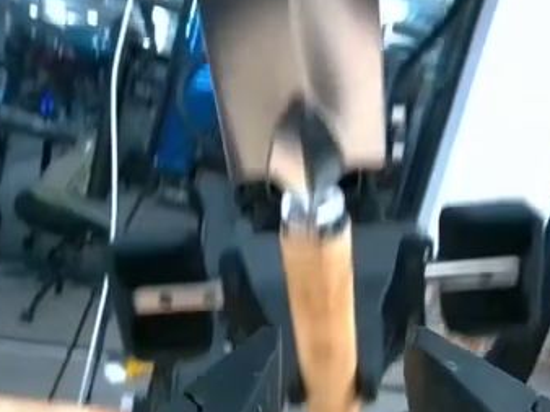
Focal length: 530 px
<question>How much is the width of the metal ferrule in inches?</question>
<answer>0.4 inches</answer>
<question>Quick question, how long is the metal ferrule in inches?</question>
<answer>0.6 inches</answer>
<question>So how far is the light wooden handle at (x=314, y=254) from the metal ferrule at (x=314, y=217) in inches?</question>
<answer>0.4 inches</answer>
